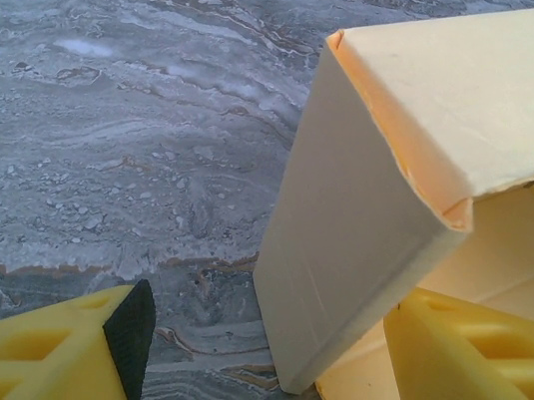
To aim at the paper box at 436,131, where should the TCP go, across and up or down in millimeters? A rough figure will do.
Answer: Depth aside, aligning with the paper box needs a move of 25 millimeters to the right and 51 millimeters up.
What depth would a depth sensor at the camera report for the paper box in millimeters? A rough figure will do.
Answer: From where the picture was taken, the paper box is about 57 millimeters away.
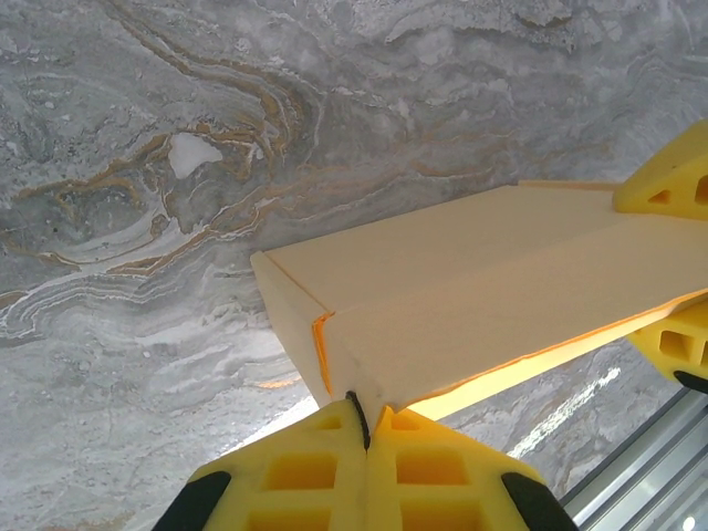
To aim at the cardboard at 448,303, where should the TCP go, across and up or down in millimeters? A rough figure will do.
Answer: Depth aside, aligning with the cardboard at 448,303 needs a move of 20 millimeters to the right and 17 millimeters up.
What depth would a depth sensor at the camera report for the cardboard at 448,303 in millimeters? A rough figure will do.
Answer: From where the picture was taken, the cardboard at 448,303 is about 108 millimeters away.
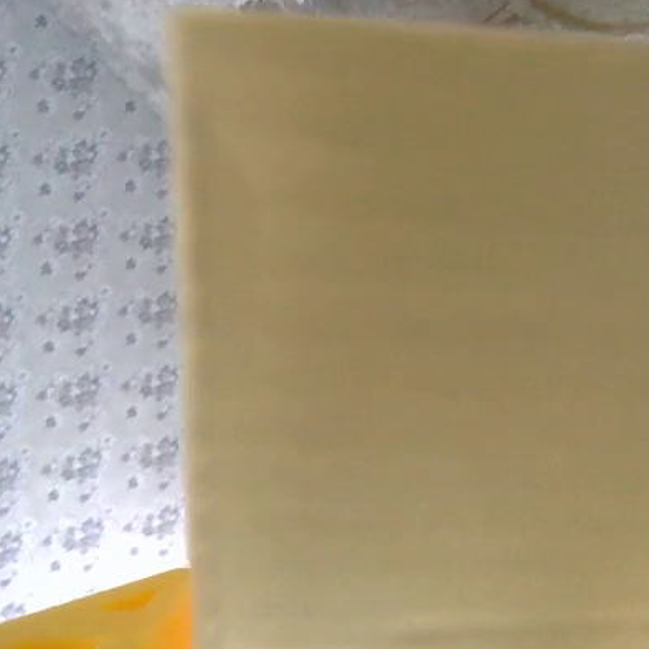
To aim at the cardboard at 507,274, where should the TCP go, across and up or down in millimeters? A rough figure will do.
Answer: Depth aside, aligning with the cardboard needs a move of 7 millimeters to the right and 55 millimeters up.
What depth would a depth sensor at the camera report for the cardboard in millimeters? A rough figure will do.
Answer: From where the picture was taken, the cardboard is about 53 millimeters away.
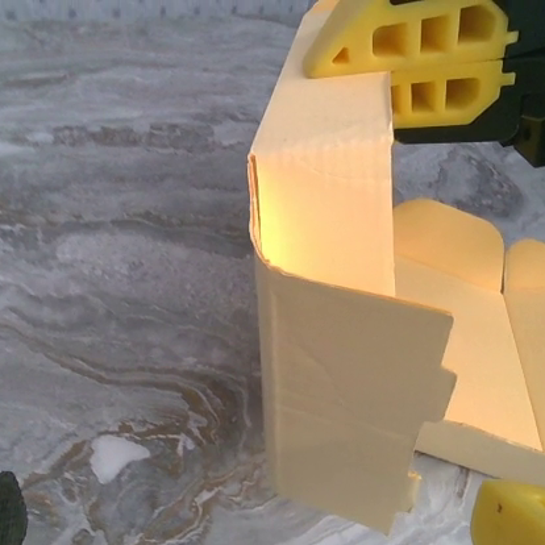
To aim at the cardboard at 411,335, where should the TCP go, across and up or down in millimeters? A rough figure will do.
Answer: Depth aside, aligning with the cardboard at 411,335 needs a move of 35 millimeters to the right and 22 millimeters up.
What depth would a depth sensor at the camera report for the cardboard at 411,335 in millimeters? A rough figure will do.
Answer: From where the picture was taken, the cardboard at 411,335 is about 107 millimeters away.
